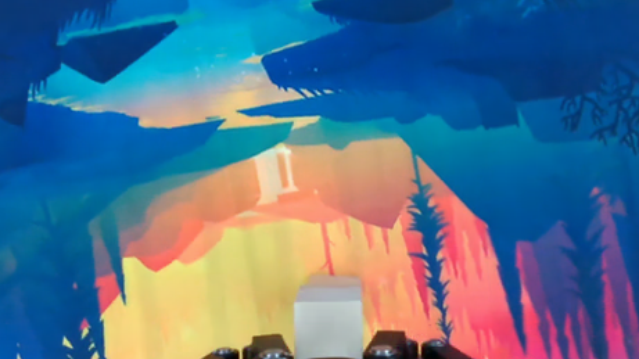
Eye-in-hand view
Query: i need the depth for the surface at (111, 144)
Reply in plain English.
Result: That's 35.8 cm.
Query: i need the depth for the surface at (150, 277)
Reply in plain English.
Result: That's 36.1 cm.
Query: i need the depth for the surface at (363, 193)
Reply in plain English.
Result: That's 35.5 cm.
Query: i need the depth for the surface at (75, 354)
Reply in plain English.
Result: That's 36.4 cm.
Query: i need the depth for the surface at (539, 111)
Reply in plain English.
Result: That's 35.0 cm.
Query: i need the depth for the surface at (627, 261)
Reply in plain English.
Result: That's 35.2 cm.
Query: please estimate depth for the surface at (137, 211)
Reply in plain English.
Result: The camera is 35.9 cm from the surface at (137, 211).
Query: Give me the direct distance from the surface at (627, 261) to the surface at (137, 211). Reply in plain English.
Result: Roughly 27.9 cm in a straight line.
